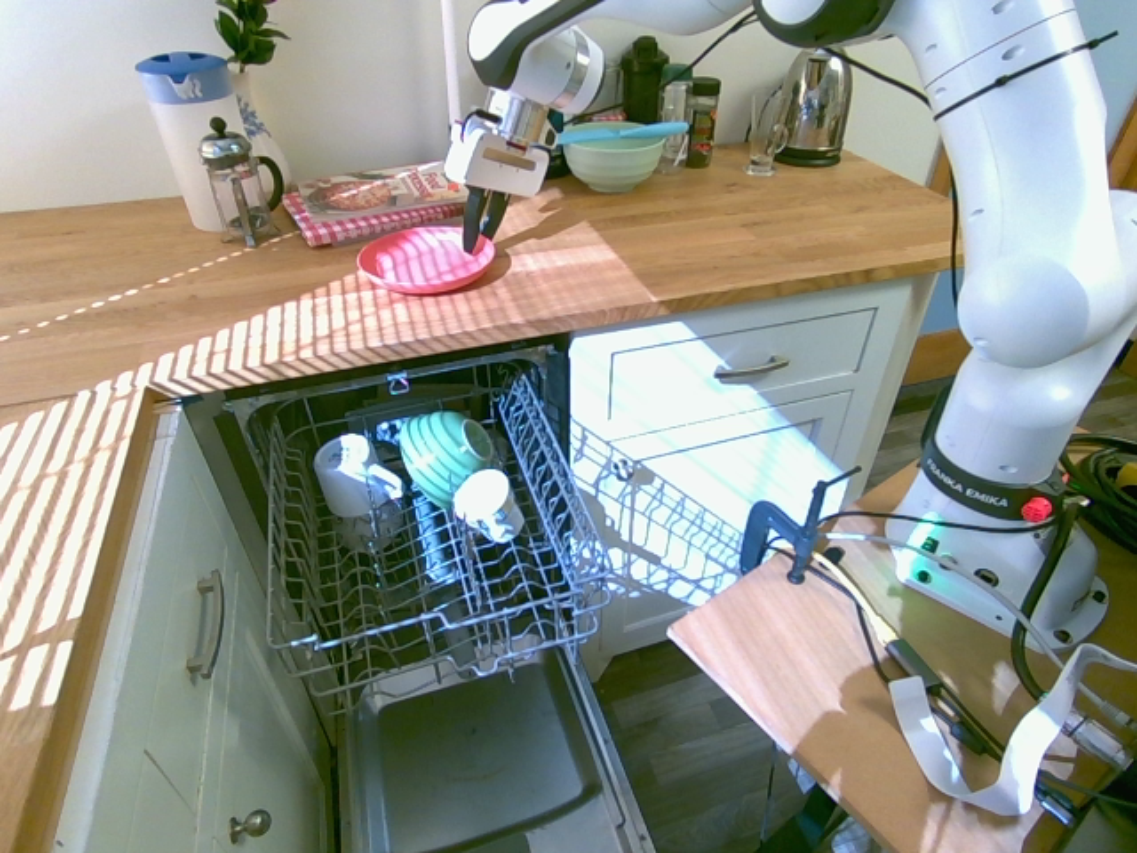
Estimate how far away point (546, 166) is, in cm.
107.3
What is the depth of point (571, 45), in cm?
84.9
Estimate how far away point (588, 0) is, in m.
0.72
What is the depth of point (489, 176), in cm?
98.0
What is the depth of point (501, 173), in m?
1.00
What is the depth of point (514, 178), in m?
1.03
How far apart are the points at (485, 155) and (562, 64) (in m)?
0.17
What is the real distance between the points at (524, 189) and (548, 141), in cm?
7.7
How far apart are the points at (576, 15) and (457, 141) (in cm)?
24.8
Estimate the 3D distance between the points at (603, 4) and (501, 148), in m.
0.29
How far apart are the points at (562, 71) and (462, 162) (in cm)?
17.3
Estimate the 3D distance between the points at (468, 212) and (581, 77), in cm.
25.1
